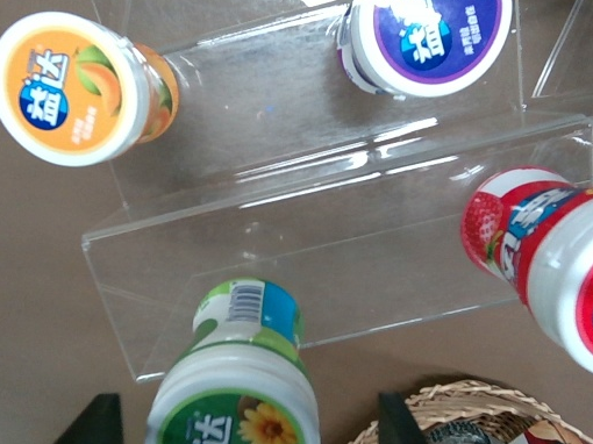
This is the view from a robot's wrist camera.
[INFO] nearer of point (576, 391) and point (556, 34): point (556, 34)
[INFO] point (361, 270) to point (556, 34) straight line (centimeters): 24.7
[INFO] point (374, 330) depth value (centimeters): 22.1
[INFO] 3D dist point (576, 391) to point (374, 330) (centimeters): 29.2
